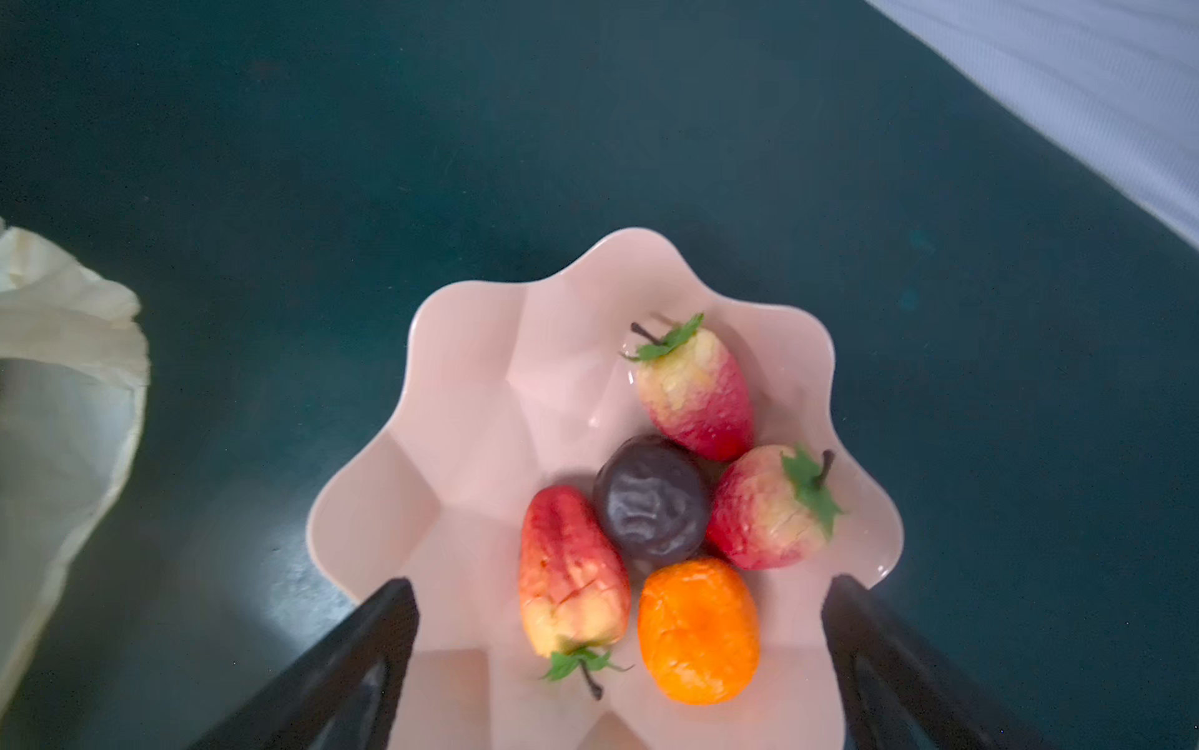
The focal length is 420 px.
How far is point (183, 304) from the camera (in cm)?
24.2
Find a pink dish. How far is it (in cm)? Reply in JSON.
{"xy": [518, 410], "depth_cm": 24.0}
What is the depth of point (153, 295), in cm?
24.1
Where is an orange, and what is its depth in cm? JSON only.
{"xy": [697, 620], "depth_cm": 19.9}
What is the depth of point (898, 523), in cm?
20.0
